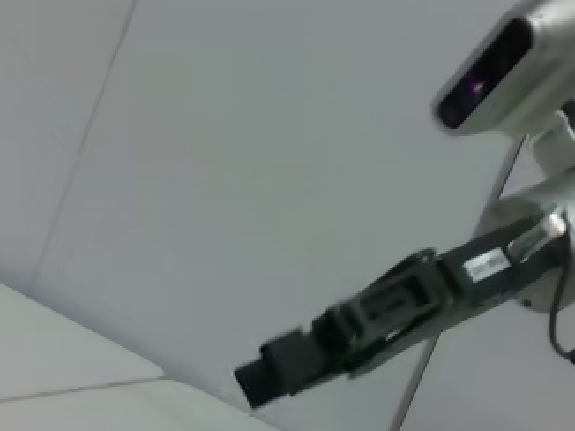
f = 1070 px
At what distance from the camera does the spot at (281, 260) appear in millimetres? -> 896
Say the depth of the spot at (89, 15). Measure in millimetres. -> 953
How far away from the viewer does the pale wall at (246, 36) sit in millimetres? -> 908
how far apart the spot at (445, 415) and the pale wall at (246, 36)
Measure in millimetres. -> 349
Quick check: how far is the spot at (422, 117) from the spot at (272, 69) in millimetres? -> 131
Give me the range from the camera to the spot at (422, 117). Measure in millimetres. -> 862
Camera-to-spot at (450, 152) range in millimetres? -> 855
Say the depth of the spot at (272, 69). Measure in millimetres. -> 900
